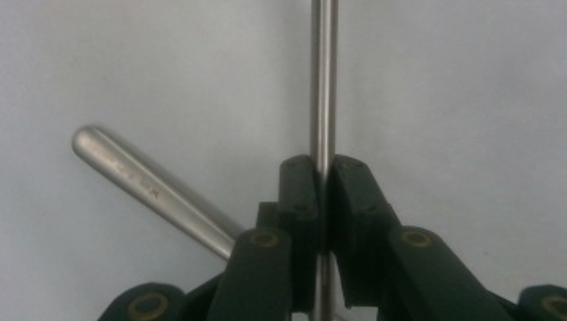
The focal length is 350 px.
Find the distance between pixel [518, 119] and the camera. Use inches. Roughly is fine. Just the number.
5
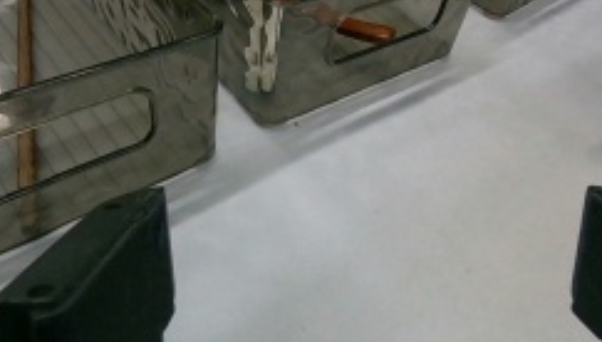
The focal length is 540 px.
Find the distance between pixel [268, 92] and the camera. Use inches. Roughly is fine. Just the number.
11
